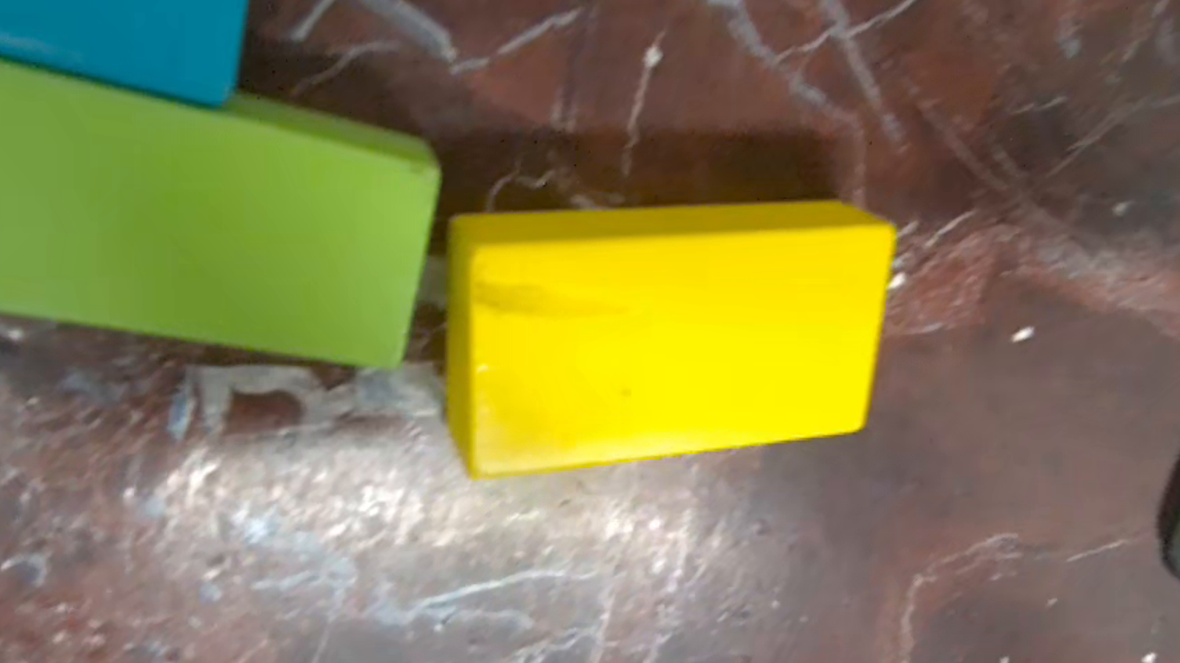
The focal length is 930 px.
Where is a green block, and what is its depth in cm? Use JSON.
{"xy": [111, 207], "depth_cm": 9.6}
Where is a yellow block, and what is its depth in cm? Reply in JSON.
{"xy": [644, 334], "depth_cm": 12.0}
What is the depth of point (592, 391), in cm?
12.0
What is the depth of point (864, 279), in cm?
12.8
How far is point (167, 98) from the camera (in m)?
0.095
